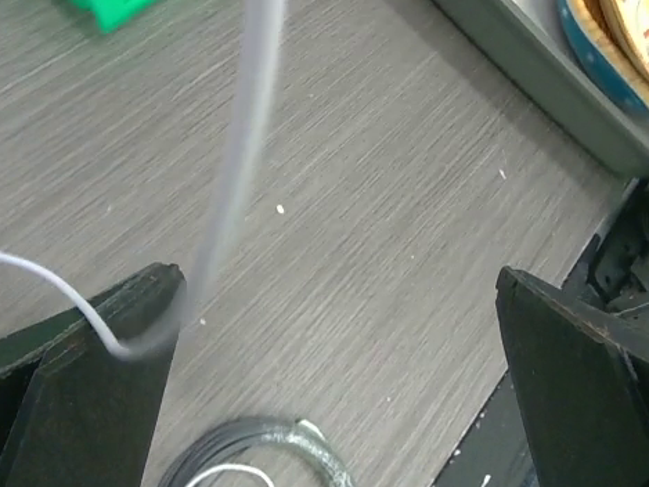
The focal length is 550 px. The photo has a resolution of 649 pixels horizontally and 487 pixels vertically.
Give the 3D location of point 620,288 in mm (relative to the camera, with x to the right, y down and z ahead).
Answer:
(242, 37, 432)

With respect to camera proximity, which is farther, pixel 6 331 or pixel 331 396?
pixel 331 396

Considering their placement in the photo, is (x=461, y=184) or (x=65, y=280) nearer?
(x=65, y=280)

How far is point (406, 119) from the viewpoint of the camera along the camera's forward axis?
38.3 cm

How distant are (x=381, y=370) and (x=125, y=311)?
24.9cm

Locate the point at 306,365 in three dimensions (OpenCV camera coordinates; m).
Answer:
(-0.010, 0.071, 0.322)

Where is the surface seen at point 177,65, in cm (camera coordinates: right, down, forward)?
(-8.7, -10.6, 32.1)

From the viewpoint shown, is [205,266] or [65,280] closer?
[65,280]

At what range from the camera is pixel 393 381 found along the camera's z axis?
344 millimetres

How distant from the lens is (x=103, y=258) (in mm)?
287

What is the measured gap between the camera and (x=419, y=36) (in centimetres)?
40.2

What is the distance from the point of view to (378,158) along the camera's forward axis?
14.48 inches

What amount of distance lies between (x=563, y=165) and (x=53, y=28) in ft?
1.254

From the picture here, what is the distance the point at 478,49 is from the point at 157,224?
0.289 metres

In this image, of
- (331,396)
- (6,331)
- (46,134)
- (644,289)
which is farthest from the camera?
(644,289)

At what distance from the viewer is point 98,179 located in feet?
0.960

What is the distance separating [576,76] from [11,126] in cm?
35.8

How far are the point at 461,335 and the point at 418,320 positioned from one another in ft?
0.118

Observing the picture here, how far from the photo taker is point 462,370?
1.201 feet

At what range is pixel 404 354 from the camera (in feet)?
1.149

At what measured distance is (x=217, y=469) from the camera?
0.284m

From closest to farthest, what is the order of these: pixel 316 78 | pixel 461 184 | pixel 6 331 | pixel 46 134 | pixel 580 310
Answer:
1. pixel 580 310
2. pixel 6 331
3. pixel 46 134
4. pixel 316 78
5. pixel 461 184
